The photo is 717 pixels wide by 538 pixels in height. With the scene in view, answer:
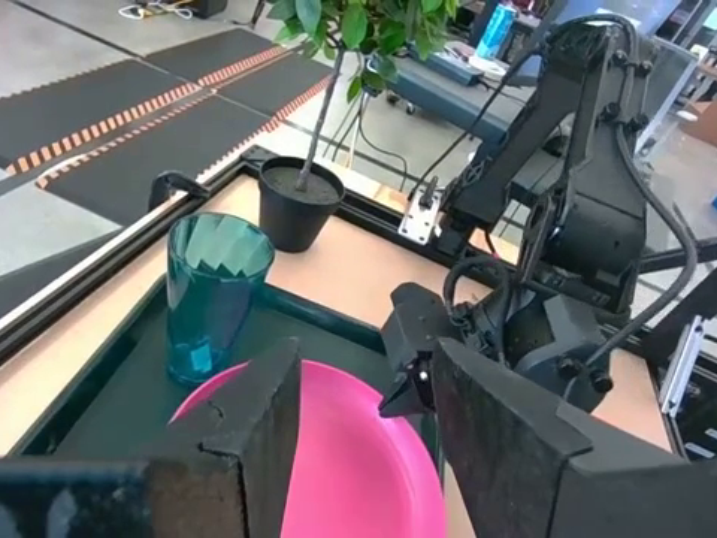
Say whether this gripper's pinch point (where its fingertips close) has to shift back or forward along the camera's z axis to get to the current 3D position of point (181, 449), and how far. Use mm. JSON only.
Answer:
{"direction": "back", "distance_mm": 52}

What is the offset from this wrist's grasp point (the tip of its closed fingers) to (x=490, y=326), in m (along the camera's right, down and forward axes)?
(0.106, 0.027, 0.300)

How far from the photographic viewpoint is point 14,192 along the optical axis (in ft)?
6.429

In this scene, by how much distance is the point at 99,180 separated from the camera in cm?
221.0

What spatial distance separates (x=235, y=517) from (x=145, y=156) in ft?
9.039

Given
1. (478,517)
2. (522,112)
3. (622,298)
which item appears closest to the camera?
(478,517)

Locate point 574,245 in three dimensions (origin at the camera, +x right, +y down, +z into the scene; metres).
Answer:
(0.158, -0.017, 0.367)

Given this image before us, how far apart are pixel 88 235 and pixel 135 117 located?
116.1 cm

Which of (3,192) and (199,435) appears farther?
(3,192)

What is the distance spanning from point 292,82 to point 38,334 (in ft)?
12.698

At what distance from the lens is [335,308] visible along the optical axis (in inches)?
27.15

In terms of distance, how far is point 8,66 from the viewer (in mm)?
2751

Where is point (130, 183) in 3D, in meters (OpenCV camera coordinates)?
(-1.102, -0.415, 2.266)

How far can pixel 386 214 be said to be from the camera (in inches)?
37.10

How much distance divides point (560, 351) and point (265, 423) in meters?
0.300

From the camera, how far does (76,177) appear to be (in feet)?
7.139

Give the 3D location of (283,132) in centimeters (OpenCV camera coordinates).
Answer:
(-50.7, -90.7, 320.2)

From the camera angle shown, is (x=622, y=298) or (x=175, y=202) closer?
(x=622, y=298)

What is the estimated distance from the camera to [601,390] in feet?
1.089

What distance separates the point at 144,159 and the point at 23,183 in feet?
1.959

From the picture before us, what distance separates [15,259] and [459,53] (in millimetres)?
1700

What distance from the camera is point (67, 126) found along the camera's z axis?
8.112 ft

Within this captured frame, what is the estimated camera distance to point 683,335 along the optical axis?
783 mm

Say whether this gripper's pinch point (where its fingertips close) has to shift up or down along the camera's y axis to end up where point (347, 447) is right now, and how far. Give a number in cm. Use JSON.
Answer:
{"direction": "down", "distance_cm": 15.9}

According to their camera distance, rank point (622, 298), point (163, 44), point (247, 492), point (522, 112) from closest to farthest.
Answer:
point (247, 492)
point (622, 298)
point (522, 112)
point (163, 44)

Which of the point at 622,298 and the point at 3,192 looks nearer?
the point at 622,298

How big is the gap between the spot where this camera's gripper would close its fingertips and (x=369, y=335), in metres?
0.525
